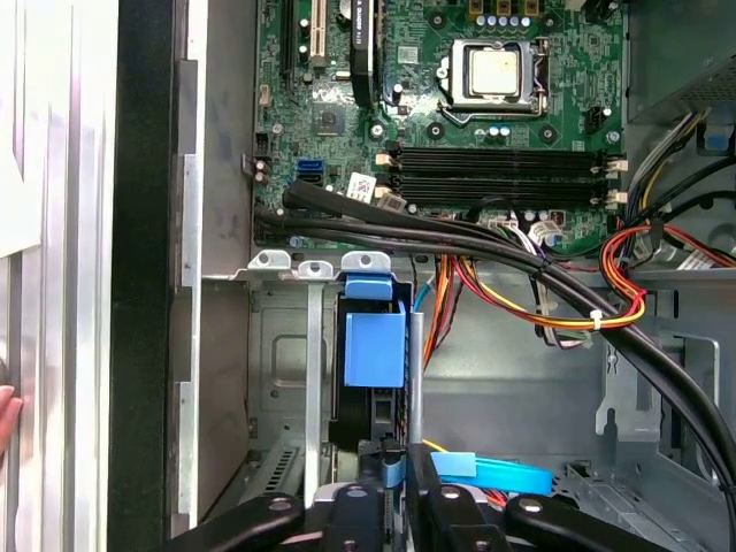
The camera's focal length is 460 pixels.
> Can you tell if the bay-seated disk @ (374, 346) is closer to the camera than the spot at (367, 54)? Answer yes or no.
Yes.
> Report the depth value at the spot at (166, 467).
14.6 cm.
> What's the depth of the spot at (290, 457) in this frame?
28.5 cm.
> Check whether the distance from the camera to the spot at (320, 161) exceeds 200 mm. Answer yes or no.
Yes.
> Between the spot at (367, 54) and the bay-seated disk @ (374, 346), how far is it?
16.0 cm.
